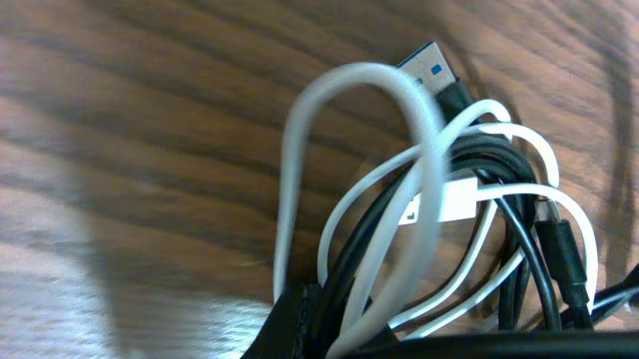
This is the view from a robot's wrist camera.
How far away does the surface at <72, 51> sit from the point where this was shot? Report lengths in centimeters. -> ~6.8 centimeters
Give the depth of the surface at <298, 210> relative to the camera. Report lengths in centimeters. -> ~9.1 centimeters
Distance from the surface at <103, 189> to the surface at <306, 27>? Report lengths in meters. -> ~0.063 meters
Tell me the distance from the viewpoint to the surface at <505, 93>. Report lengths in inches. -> ~4.0 inches
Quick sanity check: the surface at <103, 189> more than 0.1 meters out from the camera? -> nope
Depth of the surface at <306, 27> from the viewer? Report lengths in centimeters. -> ~8.1 centimeters
